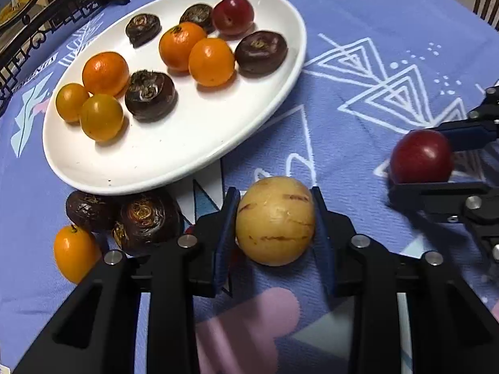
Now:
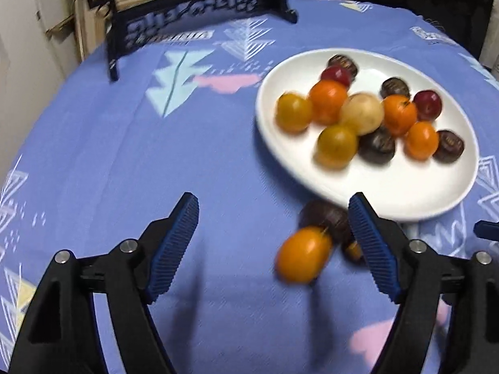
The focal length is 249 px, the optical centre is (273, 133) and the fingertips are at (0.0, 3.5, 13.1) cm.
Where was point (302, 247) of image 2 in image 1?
[62, 248]
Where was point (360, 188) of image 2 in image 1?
[133, 155]
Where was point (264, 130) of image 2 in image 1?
[43, 137]
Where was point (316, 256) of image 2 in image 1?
[75, 253]
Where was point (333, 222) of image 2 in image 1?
[76, 214]
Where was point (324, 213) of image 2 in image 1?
[70, 204]
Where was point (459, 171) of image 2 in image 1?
[280, 77]
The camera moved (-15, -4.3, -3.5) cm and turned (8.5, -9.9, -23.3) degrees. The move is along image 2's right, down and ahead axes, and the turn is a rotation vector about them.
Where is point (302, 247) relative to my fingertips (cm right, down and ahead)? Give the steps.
Same point in image 1: (62, 248)
Lens distortion: too large to triangulate
Depth by eye ≈ 14.6 cm
Right of the camera ≈ 1.9 cm
Down from the camera ≈ 7.3 cm
Offset = (right, down, depth) - fingertips = (1.9, 7.3, 14.6) - (0.0, 3.5, 13.1) = (1.9, 3.8, 1.5) cm
Is that point where the fingertips would close? no
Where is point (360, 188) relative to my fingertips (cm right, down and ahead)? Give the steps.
Same point in image 1: (133, 155)
Lens distortion: too large to triangulate
Depth by eye ≈ 20.7 cm
Right of the camera ≈ 7.7 cm
Down from the camera ≈ 4.9 cm
Offset = (right, down, depth) - fingertips = (7.7, 4.9, 20.7) - (0.0, 3.5, 13.1) = (7.7, 1.4, 7.6) cm
Is that point where the fingertips would close? no
